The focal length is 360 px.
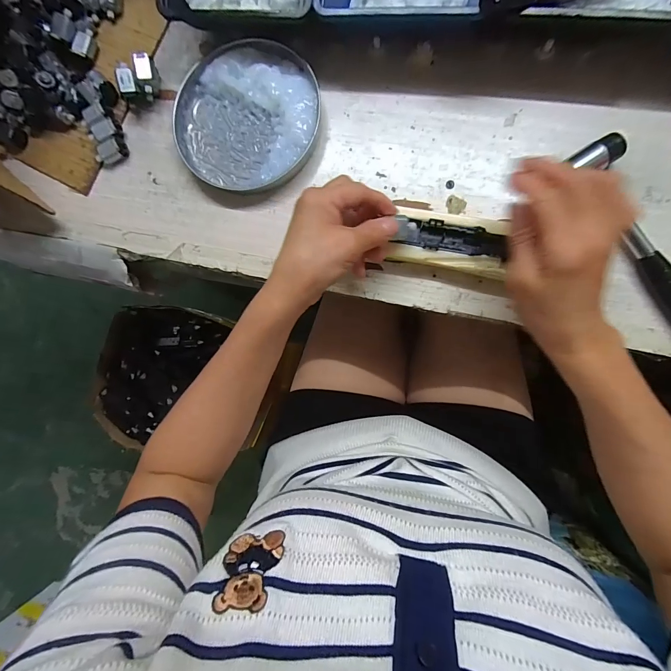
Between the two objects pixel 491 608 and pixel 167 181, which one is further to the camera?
pixel 167 181

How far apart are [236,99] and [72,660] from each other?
0.428 m

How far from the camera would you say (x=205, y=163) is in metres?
0.366

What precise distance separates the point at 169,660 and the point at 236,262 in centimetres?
29.9

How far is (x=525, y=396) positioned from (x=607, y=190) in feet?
0.927

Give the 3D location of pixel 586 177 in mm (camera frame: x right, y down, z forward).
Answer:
(156, -98, 221)

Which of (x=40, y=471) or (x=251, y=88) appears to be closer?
(x=251, y=88)

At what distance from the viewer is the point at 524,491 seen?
14.05 inches

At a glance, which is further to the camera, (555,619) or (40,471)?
(40,471)

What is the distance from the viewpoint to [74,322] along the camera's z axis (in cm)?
115.3

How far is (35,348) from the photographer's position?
1.112m

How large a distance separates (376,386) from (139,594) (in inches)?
13.53

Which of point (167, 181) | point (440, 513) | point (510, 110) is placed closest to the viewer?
point (440, 513)

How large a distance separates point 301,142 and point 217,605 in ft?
1.155

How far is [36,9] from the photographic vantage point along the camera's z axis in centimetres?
36.8

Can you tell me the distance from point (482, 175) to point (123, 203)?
0.362 meters

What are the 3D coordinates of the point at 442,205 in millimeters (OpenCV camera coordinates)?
(99, -120, 328)

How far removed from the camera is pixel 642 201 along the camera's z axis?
0.304 meters

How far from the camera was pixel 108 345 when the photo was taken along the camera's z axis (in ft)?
2.204

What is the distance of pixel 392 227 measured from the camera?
0.273m

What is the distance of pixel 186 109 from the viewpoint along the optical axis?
14.27 inches

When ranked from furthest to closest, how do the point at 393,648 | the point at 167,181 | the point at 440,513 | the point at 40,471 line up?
1. the point at 40,471
2. the point at 167,181
3. the point at 440,513
4. the point at 393,648

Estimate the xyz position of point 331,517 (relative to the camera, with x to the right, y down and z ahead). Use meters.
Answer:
(-0.003, 0.115, 0.224)
